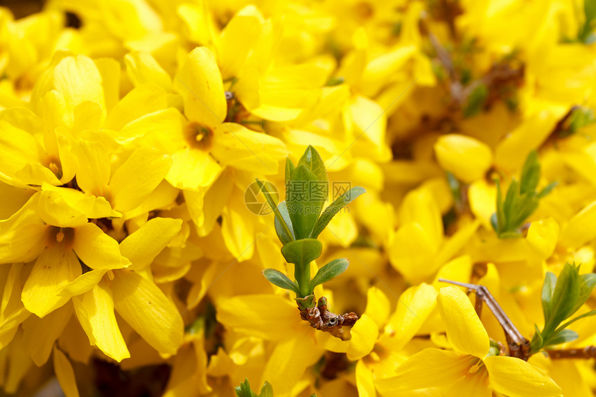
Operator: Estimate how far from the lens the green leaf tip at (519, 199) is. Use inches.
Robot: 6.1
Operator: Estimate how far from the lens the brown twig at (501, 316) is. Use inches.
Robot: 5.6
Operator: Seen from the camera, which is farther off, point (358, 170) or the yellow petal at (427, 371)?
Robot: point (358, 170)
Operator: What's the z-distance of the small green sprout at (305, 233) from the camera (inches)?
Robot: 5.1
Operator: So how far away from us is point (542, 85) in this picture (inches)?
Robot: 7.6
Operator: Give me the range from the camera to point (357, 127). Use inches.
Robot: 6.7
Operator: how far away is the green leaf tip at (519, 199) from the small green sprout at (305, 233)
Use inches.
Robot: 2.0
Operator: i need the depth for point (470, 38)
Use inches.
Robot: 8.1
